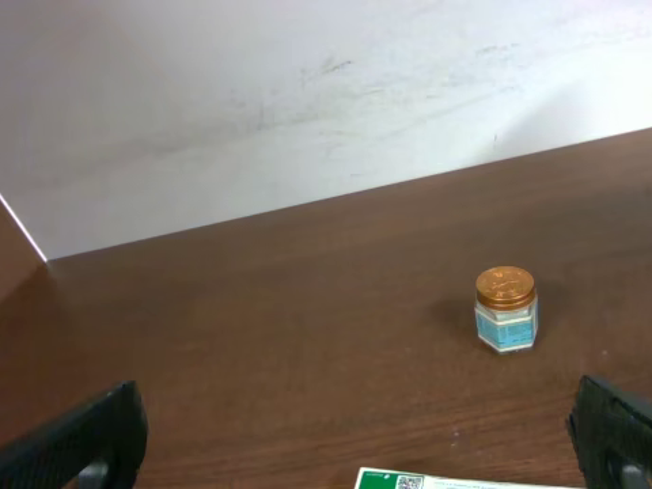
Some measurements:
the small jar forward offset from fingertips along the tool axis ... 177 mm
L/R of the small jar w.r.t. gripper ... right
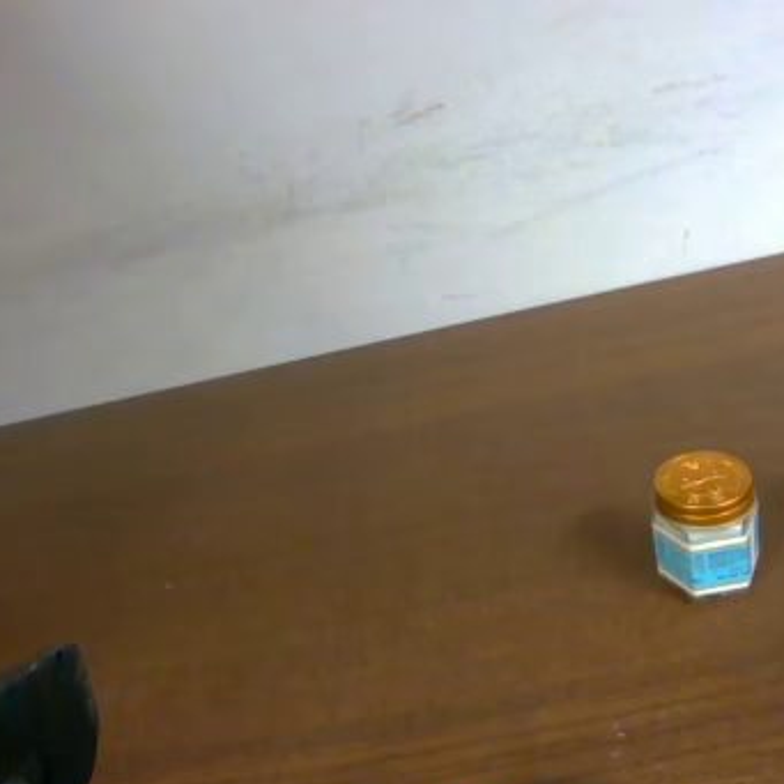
the small jar forward offset from fingertips along the tool axis ... 177 mm
L/R of the small jar w.r.t. gripper ... right
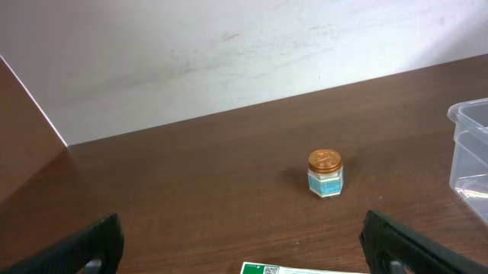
the small jar forward offset from fingertips along the tool axis ... 177 mm
L/R of the small jar w.r.t. gripper ... right
